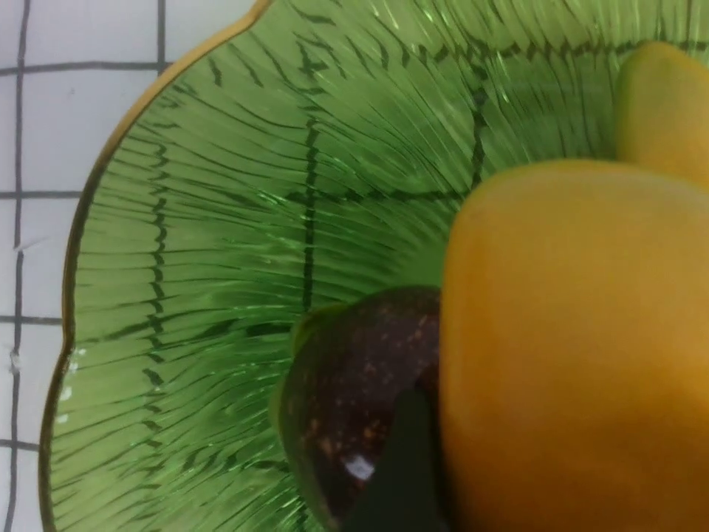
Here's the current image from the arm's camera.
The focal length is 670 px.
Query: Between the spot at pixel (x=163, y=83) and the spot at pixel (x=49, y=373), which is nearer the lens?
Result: the spot at pixel (x=163, y=83)
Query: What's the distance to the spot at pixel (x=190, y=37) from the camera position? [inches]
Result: 8.3 in
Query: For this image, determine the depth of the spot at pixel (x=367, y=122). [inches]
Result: 7.2 in
